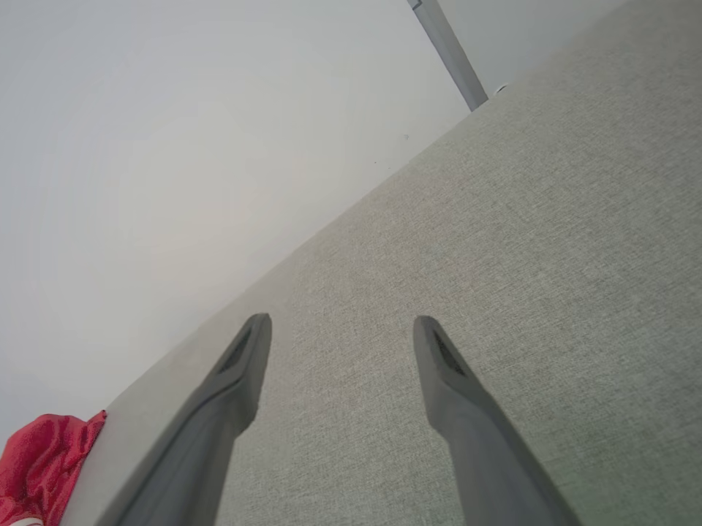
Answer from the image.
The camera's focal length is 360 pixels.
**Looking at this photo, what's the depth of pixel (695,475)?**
11.7 centimeters

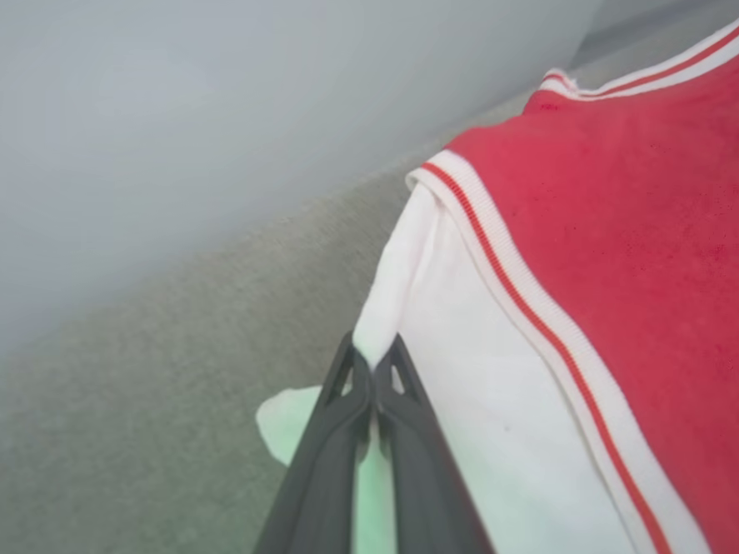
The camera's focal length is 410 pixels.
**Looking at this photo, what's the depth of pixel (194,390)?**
15.8 centimeters

